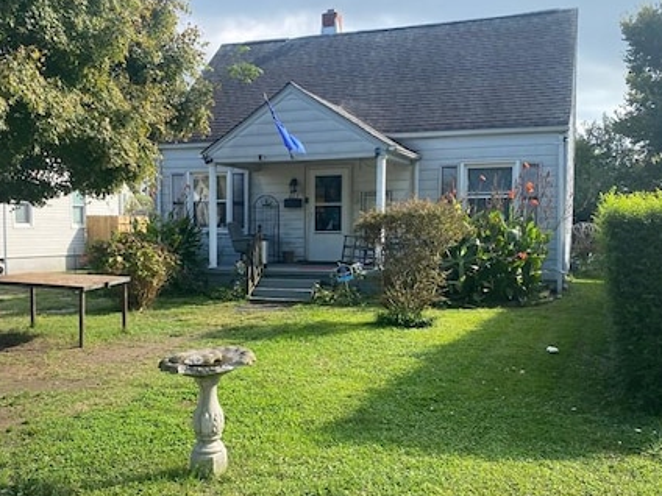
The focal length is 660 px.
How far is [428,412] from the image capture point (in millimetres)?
5828

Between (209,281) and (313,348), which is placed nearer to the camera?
(313,348)

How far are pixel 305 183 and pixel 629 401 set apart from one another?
1159cm

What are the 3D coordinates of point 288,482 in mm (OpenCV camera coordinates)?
(-275, 1504, 4143)

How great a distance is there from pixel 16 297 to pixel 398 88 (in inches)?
428

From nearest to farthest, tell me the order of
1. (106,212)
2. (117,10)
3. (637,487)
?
1. (637,487)
2. (117,10)
3. (106,212)

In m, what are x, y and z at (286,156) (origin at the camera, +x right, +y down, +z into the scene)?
(-0.97, -1.95, 14.31)

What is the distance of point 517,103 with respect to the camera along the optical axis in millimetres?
15808

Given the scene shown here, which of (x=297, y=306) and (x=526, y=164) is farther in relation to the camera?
(x=526, y=164)

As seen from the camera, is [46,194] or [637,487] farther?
[46,194]

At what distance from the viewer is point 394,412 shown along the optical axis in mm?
5807

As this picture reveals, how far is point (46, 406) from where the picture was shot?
19.4 ft

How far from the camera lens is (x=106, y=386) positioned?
6.67 meters

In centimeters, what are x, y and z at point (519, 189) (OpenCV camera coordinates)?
(414, -127, 1510)

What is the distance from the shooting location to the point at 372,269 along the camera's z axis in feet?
44.6

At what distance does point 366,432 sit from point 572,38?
14645 millimetres

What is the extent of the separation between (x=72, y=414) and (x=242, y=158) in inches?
384

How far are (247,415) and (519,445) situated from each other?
7.28ft

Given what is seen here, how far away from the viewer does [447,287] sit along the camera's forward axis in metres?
12.6

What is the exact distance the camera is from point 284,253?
54.7 ft

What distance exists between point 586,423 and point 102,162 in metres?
6.04

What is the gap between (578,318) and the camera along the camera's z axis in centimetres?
1105

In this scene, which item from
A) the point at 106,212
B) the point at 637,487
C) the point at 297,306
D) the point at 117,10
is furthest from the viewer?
the point at 106,212
